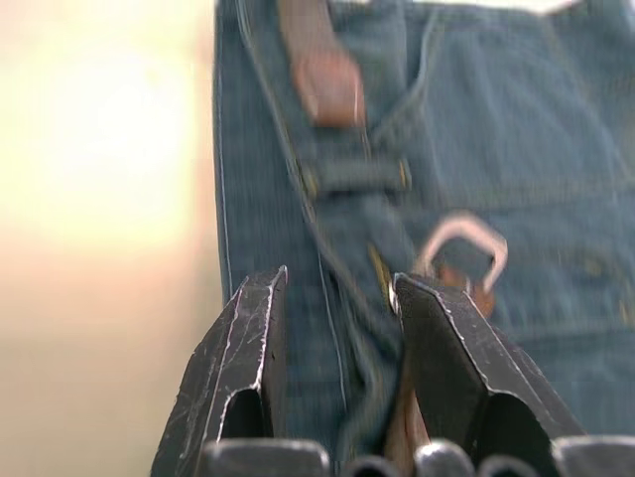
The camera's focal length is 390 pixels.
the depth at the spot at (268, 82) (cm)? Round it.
18 cm.

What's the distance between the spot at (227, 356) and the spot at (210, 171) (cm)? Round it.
11 cm.

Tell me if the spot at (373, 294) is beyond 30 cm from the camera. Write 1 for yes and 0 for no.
0

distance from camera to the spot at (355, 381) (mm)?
126 mm.

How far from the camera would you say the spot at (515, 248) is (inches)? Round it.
8 in.

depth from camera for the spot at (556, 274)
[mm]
191 mm.

